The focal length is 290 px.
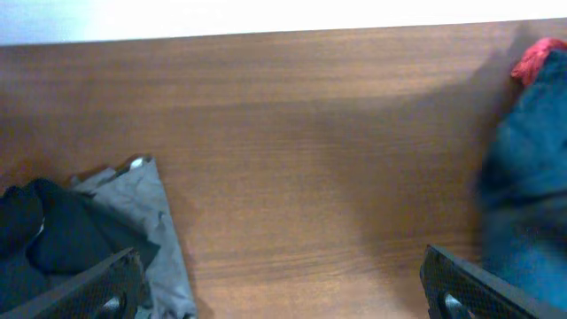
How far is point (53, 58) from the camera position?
1.658 ft

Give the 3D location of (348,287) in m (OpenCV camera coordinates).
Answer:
(0.086, 0.172, 0.386)

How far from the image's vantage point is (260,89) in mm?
487

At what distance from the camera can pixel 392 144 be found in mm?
455

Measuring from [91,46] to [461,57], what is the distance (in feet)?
2.185

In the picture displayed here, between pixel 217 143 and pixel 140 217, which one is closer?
pixel 140 217

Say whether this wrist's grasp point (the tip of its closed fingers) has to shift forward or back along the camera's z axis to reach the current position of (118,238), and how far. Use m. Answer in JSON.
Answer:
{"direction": "forward", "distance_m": 0.241}

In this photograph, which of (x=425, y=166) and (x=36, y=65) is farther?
(x=36, y=65)

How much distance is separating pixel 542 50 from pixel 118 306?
0.638 meters

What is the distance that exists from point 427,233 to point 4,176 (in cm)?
63.4

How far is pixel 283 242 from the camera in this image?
40.5 cm

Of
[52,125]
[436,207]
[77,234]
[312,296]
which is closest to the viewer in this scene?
[77,234]

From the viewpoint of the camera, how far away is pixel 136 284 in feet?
0.304

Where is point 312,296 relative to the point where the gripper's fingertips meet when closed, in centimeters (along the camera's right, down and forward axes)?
(3.7, 14.8, 28.7)

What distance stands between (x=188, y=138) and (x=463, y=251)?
0.440m

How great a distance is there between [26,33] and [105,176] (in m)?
0.317

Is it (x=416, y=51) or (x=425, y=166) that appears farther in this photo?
(x=416, y=51)

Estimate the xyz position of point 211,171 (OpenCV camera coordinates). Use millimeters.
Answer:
(-112, 17, 438)

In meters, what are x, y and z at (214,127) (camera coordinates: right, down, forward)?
(-0.113, -0.053, 0.463)

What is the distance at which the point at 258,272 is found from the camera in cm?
39.1

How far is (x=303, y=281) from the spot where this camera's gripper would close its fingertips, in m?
0.322

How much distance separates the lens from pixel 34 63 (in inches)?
19.77

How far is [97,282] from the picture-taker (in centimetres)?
7.3

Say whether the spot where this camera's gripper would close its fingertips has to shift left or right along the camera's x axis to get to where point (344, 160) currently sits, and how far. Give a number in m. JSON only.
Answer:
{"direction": "right", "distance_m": 0.092}

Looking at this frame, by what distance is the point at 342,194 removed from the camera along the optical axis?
1.404ft

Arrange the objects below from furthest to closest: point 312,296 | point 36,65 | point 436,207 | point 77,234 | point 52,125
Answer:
1. point 36,65
2. point 52,125
3. point 436,207
4. point 312,296
5. point 77,234
